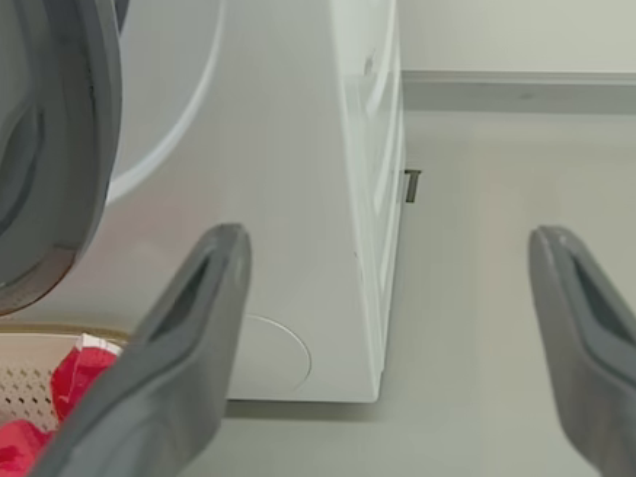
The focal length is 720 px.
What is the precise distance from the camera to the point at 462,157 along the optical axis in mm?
979

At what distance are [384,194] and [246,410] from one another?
23.3 centimetres

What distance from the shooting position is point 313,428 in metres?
0.645

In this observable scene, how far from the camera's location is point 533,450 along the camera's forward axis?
60.7cm

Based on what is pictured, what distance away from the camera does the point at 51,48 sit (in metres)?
0.303

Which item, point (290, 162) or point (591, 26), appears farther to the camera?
point (591, 26)

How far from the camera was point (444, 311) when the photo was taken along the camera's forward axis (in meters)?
0.747

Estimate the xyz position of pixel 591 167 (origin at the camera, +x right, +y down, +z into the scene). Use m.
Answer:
(0.366, -0.093, 0.934)

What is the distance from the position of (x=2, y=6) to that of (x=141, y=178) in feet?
0.669

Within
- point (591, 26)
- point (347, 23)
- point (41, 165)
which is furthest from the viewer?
point (591, 26)

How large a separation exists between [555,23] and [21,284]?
2.630 feet

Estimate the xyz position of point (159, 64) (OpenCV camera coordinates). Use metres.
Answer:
(-0.101, -0.112, 0.461)

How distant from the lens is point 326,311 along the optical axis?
560 mm

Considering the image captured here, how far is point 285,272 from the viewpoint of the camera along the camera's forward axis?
1.765 ft

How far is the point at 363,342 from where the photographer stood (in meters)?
0.578

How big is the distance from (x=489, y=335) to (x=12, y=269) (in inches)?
18.28

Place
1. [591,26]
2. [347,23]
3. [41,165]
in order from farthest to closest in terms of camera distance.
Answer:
[591,26] → [347,23] → [41,165]

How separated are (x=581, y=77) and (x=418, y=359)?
542mm

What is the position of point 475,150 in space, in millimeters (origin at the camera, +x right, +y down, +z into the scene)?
(223, -124, 996)

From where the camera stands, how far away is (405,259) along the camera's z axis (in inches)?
32.21

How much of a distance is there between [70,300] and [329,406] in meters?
0.243

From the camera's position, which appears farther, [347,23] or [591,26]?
[591,26]
